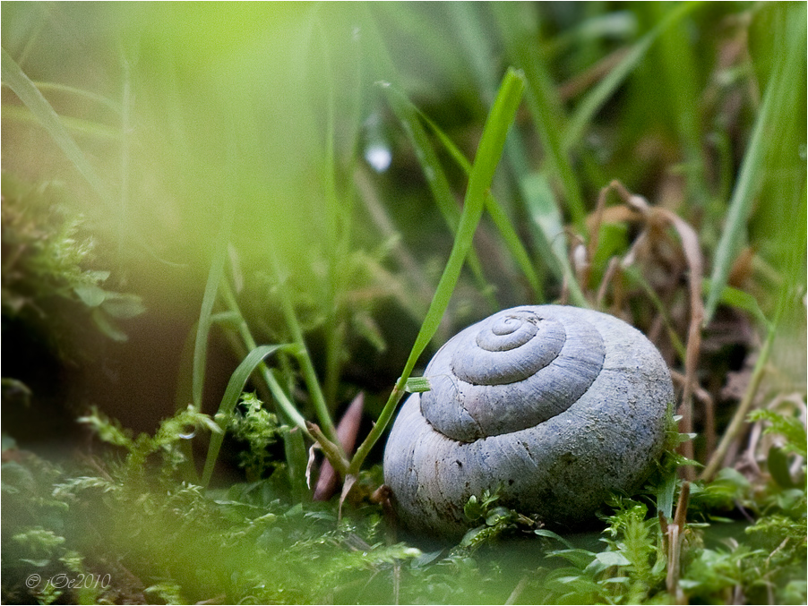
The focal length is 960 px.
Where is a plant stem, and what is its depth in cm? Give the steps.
Pixel: (740, 411)
Edge pixels: (708, 481), (774, 323)
Apparent size = sqrt((774 - 708)^2 + (481 - 323)^2) = 171 px
Physical size ≈ 1.4 cm
Distance = focal length * physical size / apparent size = 960 * 1.4 / 171 = 7.9 cm
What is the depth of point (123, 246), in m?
0.075
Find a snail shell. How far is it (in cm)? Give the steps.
Pixel: (529, 418)
Edge pixels: (384, 474), (666, 367)
Apparent size = sqrt((666 - 384)^2 + (474 - 367)^2) = 302 px
Physical size ≈ 2.1 cm
Distance = focal length * physical size / apparent size = 960 * 2.1 / 302 = 6.7 cm
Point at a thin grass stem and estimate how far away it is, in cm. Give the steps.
Pixel: (459, 247)
Edge pixels: (356, 473), (520, 75)
Apparent size = sqrt((520 - 356)^2 + (473 - 75)^2) = 430 px
Physical size ≈ 3.0 cm
Distance = focal length * physical size / apparent size = 960 * 3.0 / 430 = 6.7 cm
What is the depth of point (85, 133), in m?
0.077
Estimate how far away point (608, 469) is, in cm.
6.4
